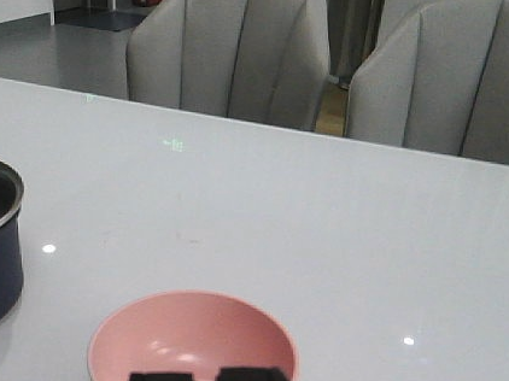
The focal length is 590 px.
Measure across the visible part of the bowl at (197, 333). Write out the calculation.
Actual span: about 13.3 cm
Edges: (88, 354), (293, 349)
Span in the image = sqrt((293 - 88)^2 + (354 - 349)^2) = 205 px
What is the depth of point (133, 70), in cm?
138.7
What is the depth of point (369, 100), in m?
1.196
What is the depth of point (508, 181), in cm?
77.9
